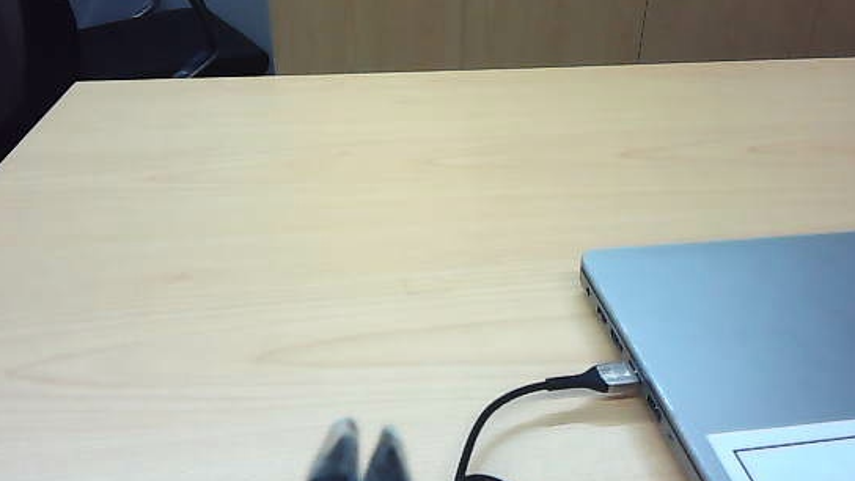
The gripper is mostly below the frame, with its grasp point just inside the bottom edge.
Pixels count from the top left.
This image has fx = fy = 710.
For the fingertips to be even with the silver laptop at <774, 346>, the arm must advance 182 mm.
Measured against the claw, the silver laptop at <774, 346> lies right.
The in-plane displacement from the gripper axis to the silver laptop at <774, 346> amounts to 161 mm right and 146 mm down.
